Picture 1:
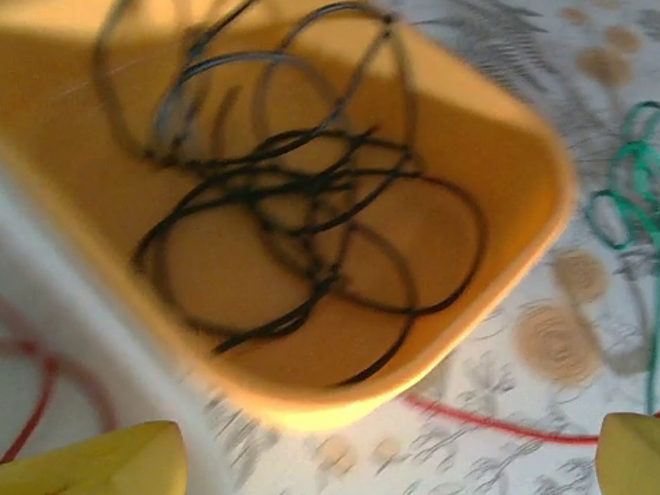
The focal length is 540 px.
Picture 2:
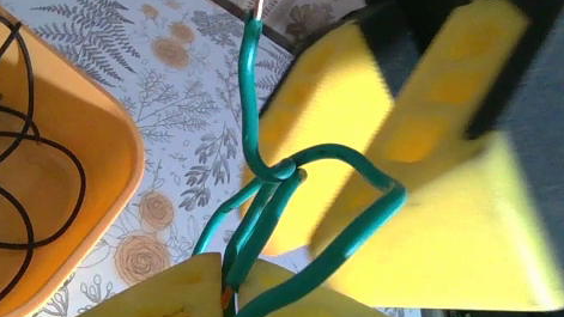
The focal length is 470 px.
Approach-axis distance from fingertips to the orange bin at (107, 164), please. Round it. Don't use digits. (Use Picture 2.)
Seven inches
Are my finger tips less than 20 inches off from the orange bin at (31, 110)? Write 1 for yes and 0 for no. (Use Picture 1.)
1
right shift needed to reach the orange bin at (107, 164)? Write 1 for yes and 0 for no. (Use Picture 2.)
0
